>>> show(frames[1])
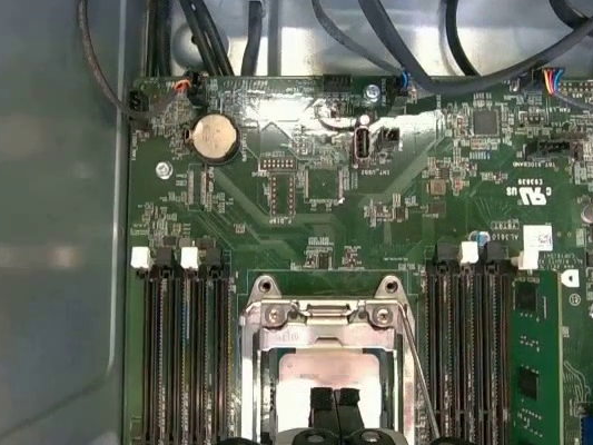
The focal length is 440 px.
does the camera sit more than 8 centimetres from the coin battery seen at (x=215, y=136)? Yes.
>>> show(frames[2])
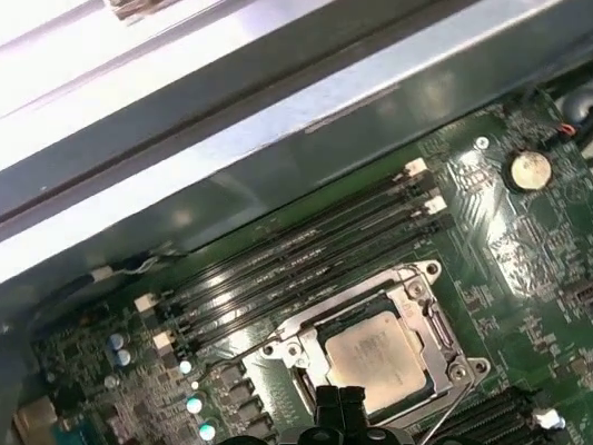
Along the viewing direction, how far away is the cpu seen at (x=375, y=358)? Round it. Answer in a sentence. I'd say 22 centimetres.
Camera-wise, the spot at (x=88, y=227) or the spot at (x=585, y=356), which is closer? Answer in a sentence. The closer one is the spot at (x=88, y=227).
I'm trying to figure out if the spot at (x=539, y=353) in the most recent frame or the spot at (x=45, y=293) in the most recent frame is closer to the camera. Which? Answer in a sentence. That would be the spot at (x=45, y=293) in the most recent frame.
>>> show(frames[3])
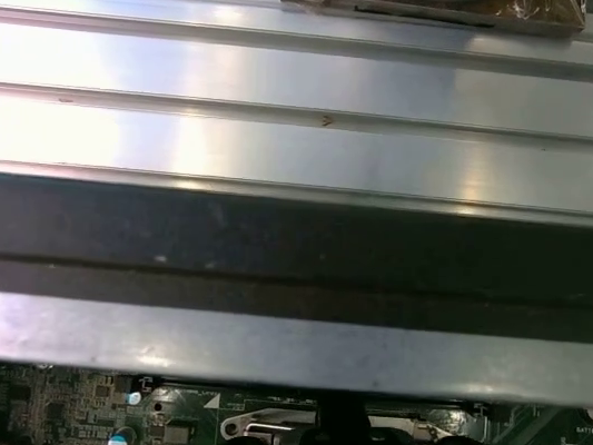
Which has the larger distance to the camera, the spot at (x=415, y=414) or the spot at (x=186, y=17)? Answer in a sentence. It's the spot at (x=186, y=17).
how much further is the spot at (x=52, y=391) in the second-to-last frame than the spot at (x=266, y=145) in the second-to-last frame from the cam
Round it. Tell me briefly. 13 centimetres farther.
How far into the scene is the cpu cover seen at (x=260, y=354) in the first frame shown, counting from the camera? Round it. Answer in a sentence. I'd estimate 19 centimetres.
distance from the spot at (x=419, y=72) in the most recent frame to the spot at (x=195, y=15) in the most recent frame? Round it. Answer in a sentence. I'd say 12 centimetres.
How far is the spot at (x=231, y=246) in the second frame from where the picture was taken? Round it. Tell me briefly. About 23 centimetres.
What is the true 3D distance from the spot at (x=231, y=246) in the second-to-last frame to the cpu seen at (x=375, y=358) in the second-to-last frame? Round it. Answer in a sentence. It comes to 9 centimetres.
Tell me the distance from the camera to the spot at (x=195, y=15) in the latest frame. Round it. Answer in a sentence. I'd say 23 centimetres.
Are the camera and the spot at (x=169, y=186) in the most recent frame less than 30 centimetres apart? Yes.
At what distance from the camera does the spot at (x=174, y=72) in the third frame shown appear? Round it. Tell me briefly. Estimated at 23 centimetres.
